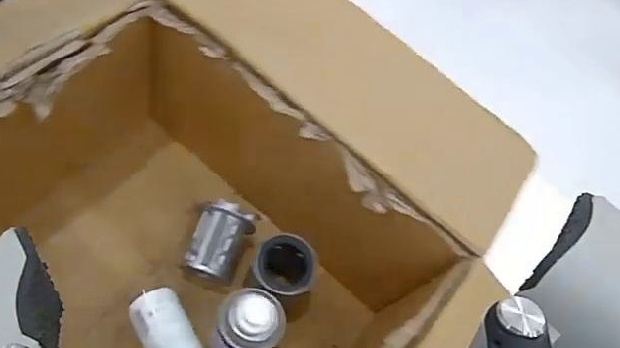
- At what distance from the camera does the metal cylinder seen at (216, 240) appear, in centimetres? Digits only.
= 39.5
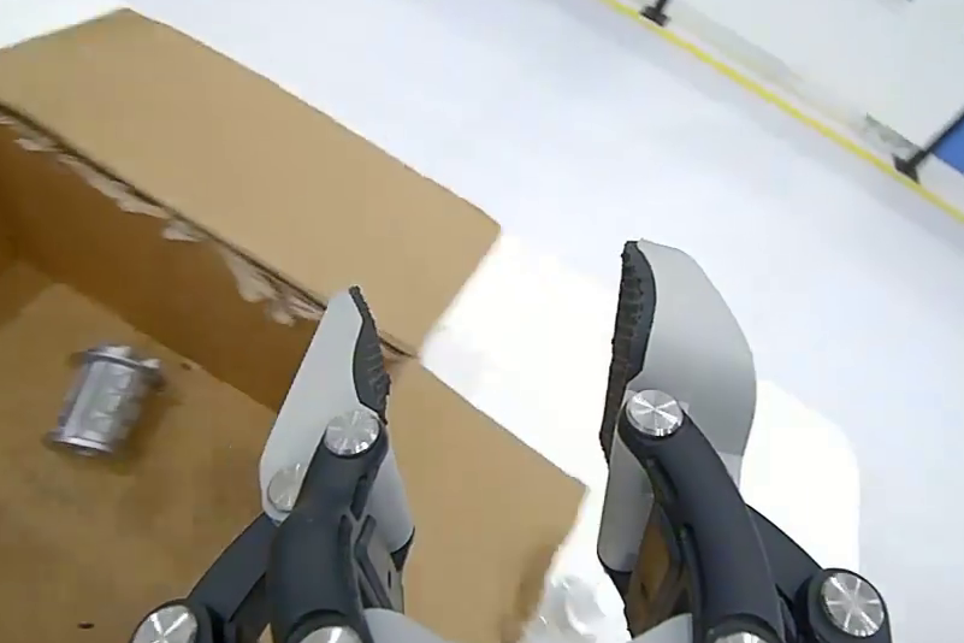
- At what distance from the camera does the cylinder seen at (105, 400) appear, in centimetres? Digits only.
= 35.3
